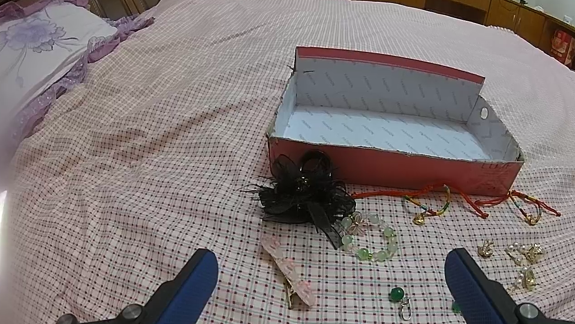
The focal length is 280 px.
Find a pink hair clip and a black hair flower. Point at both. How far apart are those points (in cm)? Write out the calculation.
Pink hair clip: pixel (288, 273), depth ≈ 18.9 cm
Black hair flower: pixel (299, 196), depth ≈ 21.8 cm
Gap in the image plane ≈ 5.4 cm
Depth gap = 21.8 - 18.9 = 2.9 cm
Distance = √(gap in the image plane² + depth gap²) = √(5.4² + 2.9²) = 6.1 cm
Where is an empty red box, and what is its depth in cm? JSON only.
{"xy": [392, 171], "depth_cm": 25.7}
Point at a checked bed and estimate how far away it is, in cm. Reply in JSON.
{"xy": [130, 169], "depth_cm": 26.3}
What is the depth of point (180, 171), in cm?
26.5
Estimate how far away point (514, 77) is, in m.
0.583
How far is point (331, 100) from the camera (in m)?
0.390
